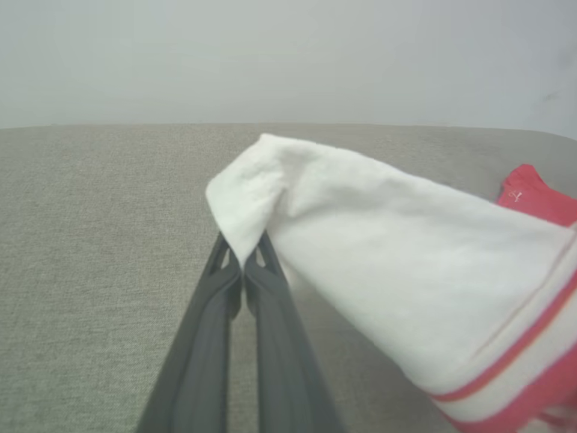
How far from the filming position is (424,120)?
27.56 inches

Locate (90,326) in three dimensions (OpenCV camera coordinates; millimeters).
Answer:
(-115, 65, 161)

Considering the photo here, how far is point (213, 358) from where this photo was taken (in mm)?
59

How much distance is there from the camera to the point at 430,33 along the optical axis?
577mm

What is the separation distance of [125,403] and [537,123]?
102.2 centimetres

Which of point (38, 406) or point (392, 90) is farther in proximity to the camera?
point (392, 90)

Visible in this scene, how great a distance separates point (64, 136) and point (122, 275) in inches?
10.56

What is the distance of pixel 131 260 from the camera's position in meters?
0.198

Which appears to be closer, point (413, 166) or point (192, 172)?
point (192, 172)

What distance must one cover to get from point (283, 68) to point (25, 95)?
47.6 cm

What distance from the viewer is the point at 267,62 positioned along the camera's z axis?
53.4 cm

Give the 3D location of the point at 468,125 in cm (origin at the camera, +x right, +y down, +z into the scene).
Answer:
(43.1, -21.9, 74.2)

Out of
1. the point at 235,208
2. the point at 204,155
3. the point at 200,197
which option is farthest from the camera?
the point at 204,155

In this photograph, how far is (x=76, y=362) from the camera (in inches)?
5.76

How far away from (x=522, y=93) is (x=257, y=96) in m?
0.627

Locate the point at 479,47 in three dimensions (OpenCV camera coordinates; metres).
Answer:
(0.389, -0.346, 0.618)

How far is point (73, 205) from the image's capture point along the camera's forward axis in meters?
0.232

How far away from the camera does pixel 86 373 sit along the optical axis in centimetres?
14.4

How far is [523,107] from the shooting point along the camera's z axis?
74.7 centimetres

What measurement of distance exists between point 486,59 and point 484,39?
0.046 metres

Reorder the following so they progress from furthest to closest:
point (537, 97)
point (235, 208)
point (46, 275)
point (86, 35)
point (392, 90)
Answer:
point (537, 97)
point (392, 90)
point (86, 35)
point (46, 275)
point (235, 208)

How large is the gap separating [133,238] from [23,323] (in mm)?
84

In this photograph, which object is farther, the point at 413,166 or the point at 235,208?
the point at 413,166
